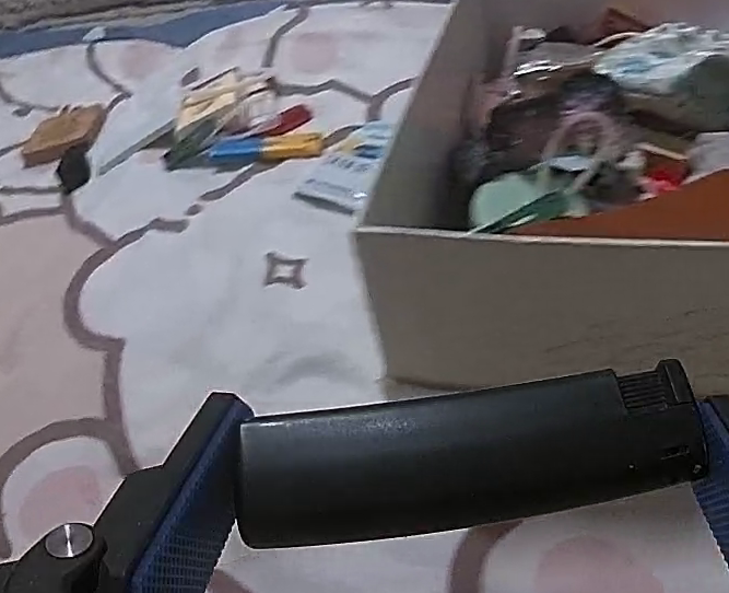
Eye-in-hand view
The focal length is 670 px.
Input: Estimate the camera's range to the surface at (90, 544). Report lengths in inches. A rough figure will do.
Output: 3 inches
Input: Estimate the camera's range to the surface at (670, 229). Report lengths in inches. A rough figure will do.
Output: 9 inches
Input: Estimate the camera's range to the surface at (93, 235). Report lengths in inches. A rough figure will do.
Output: 17 inches
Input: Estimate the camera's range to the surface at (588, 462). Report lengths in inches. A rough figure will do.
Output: 4 inches
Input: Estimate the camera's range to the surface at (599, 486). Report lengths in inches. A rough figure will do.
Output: 4 inches
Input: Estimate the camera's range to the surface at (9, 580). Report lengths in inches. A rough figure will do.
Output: 3 inches
